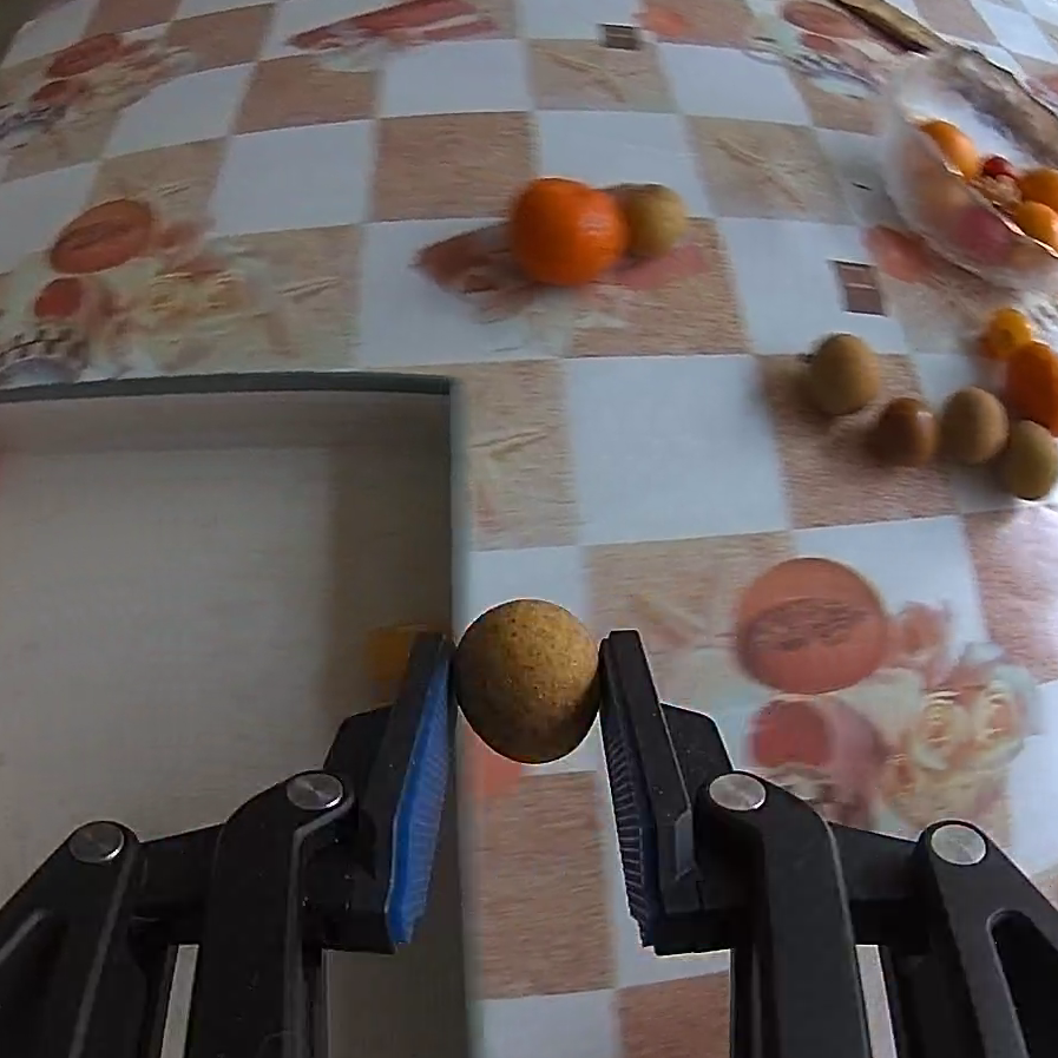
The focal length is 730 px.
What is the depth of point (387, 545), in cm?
20.1
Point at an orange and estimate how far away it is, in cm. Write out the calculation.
Pixel: (564, 227)
Edges: (510, 231), (628, 231)
Apparent size = 628 - 510 = 118 px
True size ≈ 3.8 cm
Distance = focal length * true size / apparent size = 730 * 3.8 / 118 = 23.5 cm
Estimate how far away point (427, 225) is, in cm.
25.4
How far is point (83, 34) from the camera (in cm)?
32.0
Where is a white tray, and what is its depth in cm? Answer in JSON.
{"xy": [131, 637], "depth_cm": 18.5}
